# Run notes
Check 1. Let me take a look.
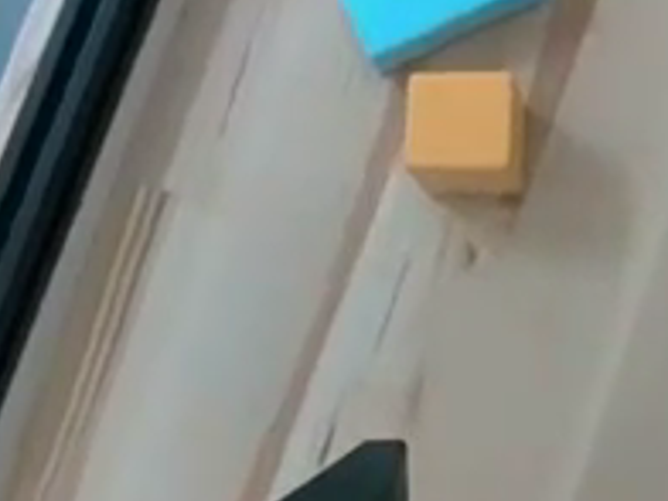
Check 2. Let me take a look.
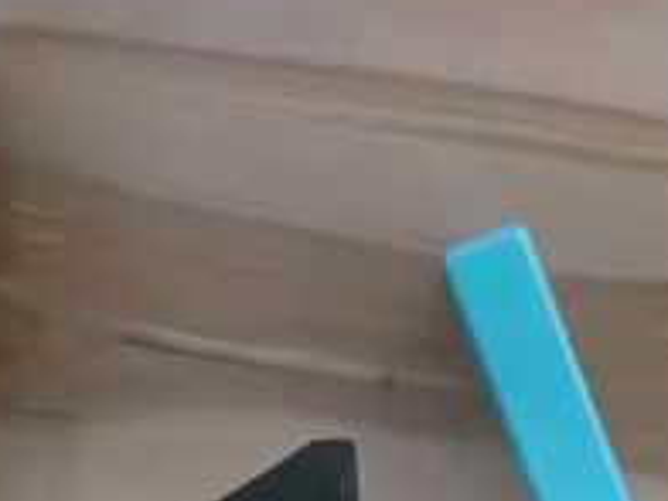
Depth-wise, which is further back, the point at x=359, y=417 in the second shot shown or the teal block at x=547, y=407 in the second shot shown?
point at x=359, y=417 in the second shot shown

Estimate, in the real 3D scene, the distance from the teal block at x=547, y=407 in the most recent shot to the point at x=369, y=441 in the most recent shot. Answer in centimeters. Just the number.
4.8

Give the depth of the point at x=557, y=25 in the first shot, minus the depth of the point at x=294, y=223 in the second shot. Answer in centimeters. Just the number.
12.8

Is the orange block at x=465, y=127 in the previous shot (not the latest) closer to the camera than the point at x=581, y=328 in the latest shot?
no

